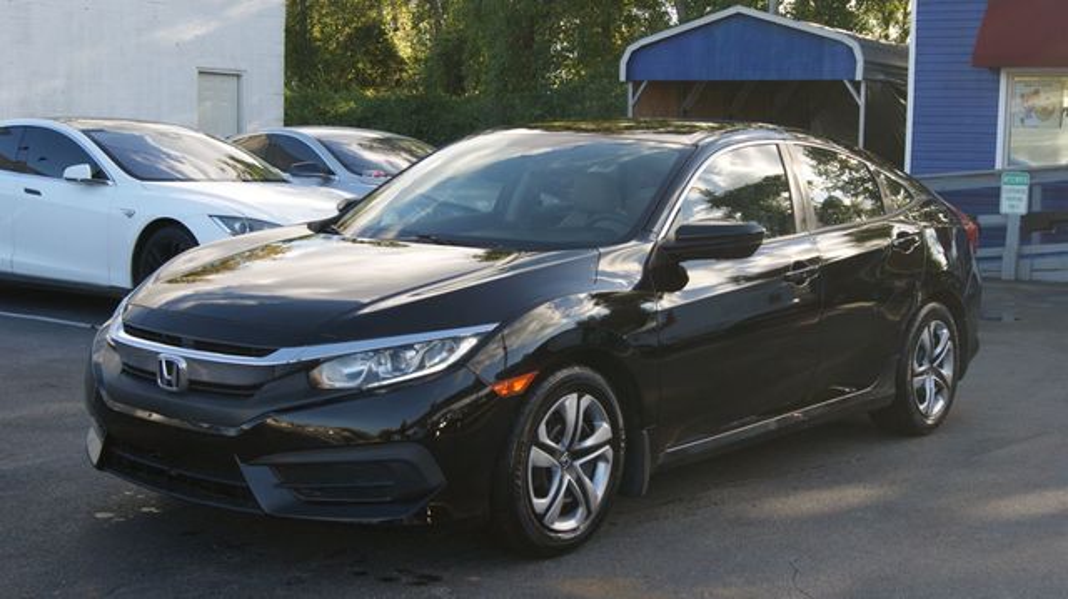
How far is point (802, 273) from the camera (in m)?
5.01
